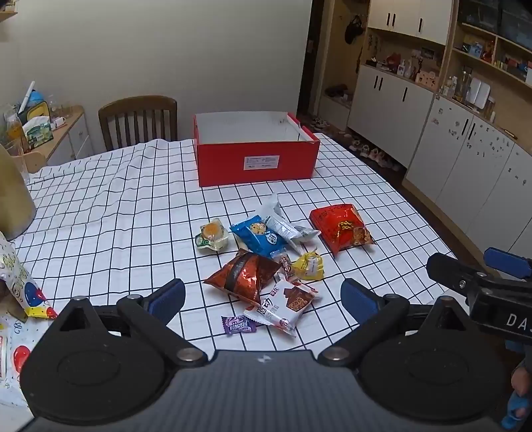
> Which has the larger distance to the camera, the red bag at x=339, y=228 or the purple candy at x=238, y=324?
the red bag
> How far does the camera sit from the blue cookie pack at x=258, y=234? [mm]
around 402 mm
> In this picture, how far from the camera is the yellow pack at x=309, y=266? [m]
around 0.372 m
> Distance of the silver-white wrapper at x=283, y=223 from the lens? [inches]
around 16.7 in
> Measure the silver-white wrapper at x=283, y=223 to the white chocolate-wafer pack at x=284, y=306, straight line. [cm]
around 15.1 cm
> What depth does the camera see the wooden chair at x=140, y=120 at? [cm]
around 114.7 cm
